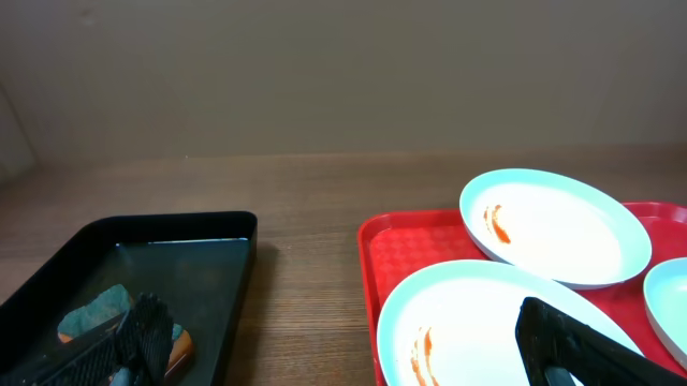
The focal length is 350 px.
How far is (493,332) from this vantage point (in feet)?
0.922

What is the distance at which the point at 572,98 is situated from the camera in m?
0.578

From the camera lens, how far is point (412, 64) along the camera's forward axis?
540mm

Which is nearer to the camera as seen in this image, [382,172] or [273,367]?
[273,367]

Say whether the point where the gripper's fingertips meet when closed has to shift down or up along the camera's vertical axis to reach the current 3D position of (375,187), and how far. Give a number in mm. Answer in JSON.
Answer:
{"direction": "up", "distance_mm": 44}

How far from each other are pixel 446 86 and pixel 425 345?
42.3cm

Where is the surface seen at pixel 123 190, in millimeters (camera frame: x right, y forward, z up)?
(-329, 516, 6)

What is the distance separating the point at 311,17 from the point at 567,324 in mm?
519

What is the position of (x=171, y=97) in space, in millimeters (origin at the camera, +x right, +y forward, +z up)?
(-275, 551, 154)

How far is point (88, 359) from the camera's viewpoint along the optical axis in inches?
2.60

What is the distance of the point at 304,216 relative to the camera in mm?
442

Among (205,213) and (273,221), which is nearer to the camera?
(205,213)

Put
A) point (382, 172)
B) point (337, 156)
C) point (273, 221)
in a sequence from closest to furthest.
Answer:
point (273, 221)
point (382, 172)
point (337, 156)

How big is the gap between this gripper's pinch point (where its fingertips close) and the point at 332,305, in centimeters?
22.9

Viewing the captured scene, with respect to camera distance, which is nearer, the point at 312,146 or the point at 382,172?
the point at 382,172

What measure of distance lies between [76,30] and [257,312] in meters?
0.496

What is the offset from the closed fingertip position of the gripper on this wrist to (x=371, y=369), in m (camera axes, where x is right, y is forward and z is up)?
(0.022, 0.164, -0.097)

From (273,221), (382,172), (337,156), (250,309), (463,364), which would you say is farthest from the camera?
(337,156)

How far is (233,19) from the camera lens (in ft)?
1.629

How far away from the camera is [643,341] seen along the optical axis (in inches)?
10.68

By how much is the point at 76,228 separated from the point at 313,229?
0.978ft

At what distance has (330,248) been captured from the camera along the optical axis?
15.15 inches

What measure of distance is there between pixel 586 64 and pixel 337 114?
405 millimetres

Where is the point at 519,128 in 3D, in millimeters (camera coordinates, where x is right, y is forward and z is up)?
(303, 602, 114)

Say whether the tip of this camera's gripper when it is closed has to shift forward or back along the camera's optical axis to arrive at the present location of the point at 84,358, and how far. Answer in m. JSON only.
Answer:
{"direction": "back", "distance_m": 0.030}

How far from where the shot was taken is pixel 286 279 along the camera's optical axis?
13.56 inches

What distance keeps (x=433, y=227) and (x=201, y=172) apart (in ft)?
1.226
